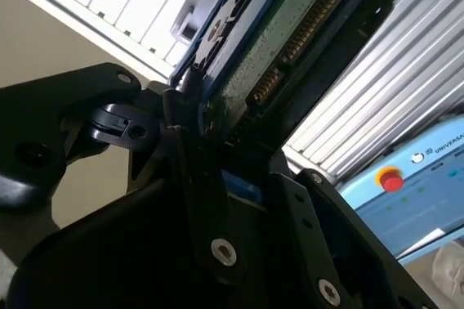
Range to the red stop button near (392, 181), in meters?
It's 0.458 meters away.

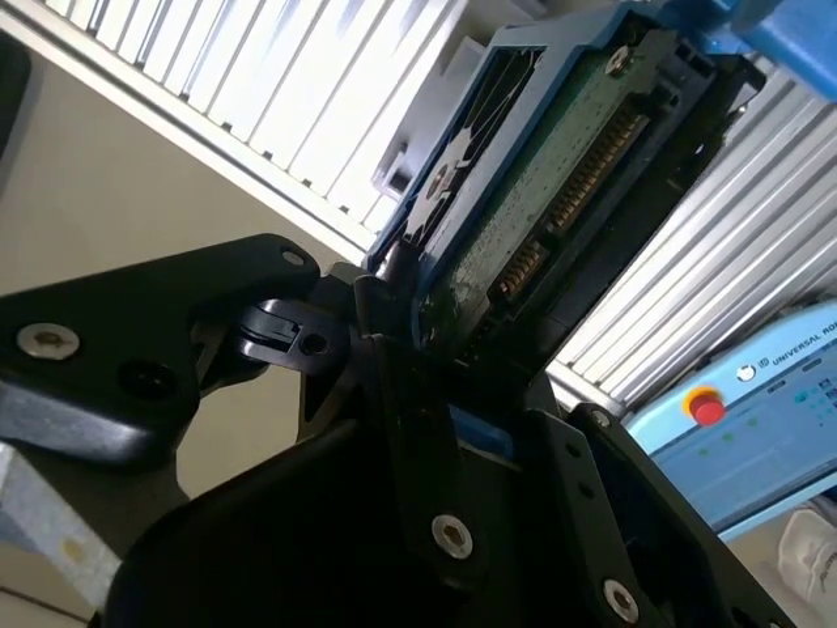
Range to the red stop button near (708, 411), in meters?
It's 0.484 meters away.

